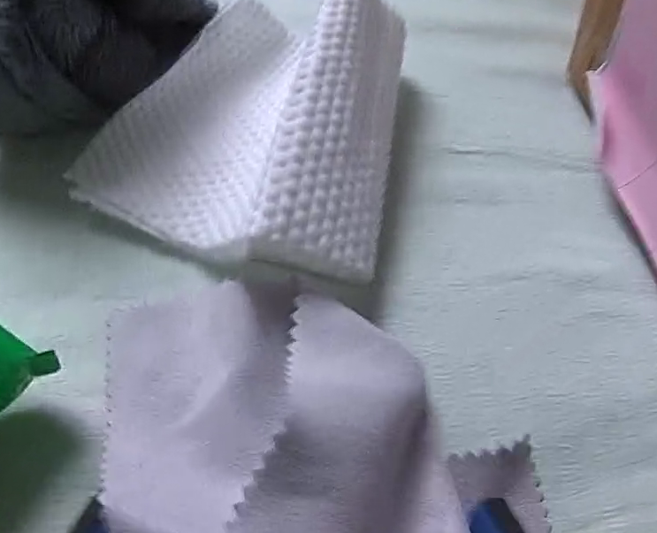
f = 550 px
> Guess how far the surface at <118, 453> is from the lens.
The surface at <118, 453> sits about 10.4 cm away.
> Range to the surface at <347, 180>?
I'd say 13.1 cm.
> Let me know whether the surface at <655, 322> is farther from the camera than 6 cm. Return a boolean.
True
